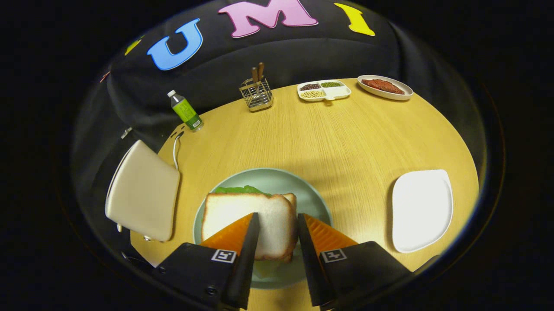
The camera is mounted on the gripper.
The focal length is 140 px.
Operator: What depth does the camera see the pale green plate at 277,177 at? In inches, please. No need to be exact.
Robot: About 8 in
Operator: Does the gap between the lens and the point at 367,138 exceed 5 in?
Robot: Yes
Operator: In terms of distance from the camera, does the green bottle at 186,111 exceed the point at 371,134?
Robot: Yes
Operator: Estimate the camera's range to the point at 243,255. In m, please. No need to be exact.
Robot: About 0.07 m
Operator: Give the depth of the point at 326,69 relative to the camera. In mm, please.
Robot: About 442 mm
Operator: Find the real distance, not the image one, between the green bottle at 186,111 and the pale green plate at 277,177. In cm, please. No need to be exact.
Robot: About 45 cm
